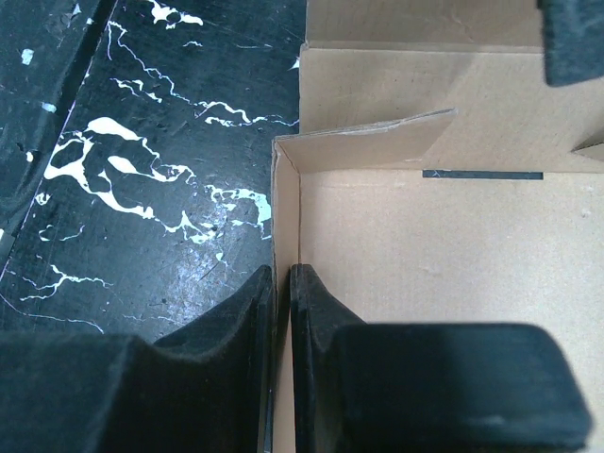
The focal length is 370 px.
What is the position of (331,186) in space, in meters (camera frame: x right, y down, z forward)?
(0.013, -0.020, 0.172)

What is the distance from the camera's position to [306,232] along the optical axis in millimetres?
173

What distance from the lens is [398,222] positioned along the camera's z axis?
17.3 centimetres

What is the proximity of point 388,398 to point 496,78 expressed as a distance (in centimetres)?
12.2

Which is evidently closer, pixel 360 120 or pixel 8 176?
pixel 360 120

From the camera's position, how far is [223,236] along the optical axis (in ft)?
0.589

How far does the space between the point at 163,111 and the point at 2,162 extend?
0.279ft

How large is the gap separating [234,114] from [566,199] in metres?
0.163

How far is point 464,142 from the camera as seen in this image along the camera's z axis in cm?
15.1

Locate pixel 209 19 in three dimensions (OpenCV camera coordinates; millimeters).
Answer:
(-46, -105, 184)

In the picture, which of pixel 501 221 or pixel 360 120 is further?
pixel 501 221

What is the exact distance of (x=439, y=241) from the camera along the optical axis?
0.569 ft

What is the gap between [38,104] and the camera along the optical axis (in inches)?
7.25

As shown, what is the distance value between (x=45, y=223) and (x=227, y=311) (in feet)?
0.479

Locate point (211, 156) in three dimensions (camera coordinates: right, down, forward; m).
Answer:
(-0.044, -0.036, 0.181)

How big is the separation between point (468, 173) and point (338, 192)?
0.203 feet

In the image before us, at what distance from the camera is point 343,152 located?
0.470 ft

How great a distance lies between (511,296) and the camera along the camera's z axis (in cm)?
17.4

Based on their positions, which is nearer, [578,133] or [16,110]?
[578,133]

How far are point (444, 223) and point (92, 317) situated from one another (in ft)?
0.570

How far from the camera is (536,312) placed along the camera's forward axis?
0.175 meters
